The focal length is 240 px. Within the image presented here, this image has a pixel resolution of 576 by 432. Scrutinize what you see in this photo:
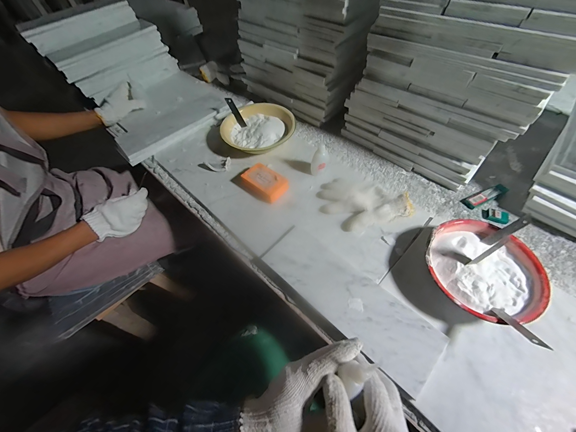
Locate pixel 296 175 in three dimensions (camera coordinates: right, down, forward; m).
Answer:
(0.020, -0.094, 0.572)

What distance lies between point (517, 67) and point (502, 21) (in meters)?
0.071

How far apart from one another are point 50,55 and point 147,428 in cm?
98.6

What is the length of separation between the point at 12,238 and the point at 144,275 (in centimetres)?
25.4

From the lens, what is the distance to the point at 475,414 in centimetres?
31.7

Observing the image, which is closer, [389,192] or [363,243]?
[363,243]

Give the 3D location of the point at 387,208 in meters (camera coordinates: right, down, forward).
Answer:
(0.197, -0.014, 0.484)

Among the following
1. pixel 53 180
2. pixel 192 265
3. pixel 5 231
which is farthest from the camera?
pixel 192 265

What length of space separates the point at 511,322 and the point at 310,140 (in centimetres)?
54.0

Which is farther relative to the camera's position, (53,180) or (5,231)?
(53,180)

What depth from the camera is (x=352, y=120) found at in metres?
0.616

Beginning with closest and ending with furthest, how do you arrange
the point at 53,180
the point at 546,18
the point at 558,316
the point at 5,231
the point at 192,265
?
the point at 546,18 → the point at 558,316 → the point at 5,231 → the point at 53,180 → the point at 192,265

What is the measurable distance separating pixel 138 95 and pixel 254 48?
15.30 inches

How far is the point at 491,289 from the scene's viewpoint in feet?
1.209

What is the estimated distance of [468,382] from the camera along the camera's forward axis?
13.18 inches

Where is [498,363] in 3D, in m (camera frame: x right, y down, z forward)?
(0.302, 0.211, 0.349)

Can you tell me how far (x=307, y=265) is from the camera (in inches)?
17.22

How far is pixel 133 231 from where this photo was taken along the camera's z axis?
600 millimetres

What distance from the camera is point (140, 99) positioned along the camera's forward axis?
751 mm

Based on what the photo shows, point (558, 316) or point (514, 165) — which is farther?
point (514, 165)

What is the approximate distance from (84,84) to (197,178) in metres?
0.504

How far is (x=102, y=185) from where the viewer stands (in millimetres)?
660

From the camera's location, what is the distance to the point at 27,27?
69.7 cm
